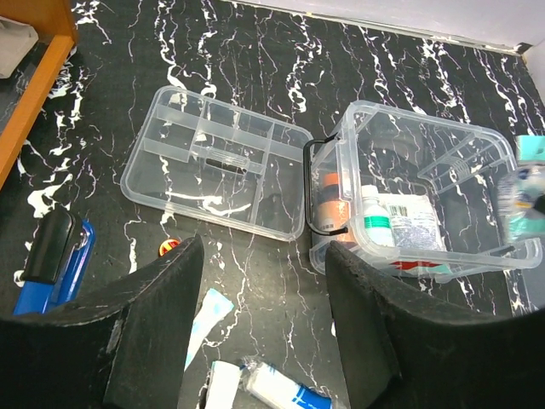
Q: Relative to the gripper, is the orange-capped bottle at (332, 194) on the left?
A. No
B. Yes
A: A
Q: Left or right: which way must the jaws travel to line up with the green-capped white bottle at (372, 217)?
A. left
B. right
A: B
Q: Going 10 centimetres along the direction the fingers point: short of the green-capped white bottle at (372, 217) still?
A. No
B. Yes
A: B
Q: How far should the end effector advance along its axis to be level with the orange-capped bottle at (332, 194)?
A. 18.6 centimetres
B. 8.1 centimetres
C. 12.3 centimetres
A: A
